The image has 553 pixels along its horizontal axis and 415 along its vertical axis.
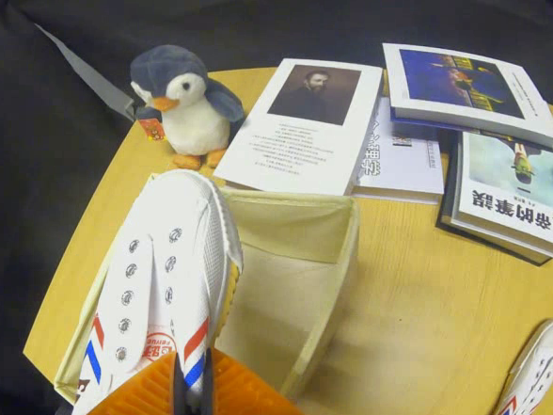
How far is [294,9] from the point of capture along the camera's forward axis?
50.7cm

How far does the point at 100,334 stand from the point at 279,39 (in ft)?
2.305

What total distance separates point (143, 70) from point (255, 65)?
1.411ft

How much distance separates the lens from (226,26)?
0.593 meters

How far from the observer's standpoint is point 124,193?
0.565 m

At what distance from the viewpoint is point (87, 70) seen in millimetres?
861

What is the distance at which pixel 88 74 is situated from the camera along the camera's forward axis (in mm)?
872

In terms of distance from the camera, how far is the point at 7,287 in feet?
2.231

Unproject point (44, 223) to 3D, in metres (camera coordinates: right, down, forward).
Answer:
(-0.743, 0.048, 0.796)

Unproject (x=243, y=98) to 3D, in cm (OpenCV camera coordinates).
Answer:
(-5.8, -26.4, 61.4)

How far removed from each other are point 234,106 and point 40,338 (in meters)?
0.654

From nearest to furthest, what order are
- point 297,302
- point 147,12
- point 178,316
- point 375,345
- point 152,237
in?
point 178,316, point 152,237, point 375,345, point 297,302, point 147,12

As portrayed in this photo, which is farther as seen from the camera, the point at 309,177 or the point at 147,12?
the point at 147,12

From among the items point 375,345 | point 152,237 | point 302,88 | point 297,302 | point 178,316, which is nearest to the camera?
point 178,316

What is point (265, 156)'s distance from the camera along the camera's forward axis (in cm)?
40.2

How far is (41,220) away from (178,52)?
0.818 m

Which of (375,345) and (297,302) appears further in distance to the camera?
(297,302)

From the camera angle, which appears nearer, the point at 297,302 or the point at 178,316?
the point at 178,316

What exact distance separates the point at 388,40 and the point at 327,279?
531 millimetres

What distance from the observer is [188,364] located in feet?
0.352

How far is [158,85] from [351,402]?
50.2cm

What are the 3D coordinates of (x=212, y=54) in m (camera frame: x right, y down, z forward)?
(-0.135, -0.453, 0.690)

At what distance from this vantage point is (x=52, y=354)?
43.0cm
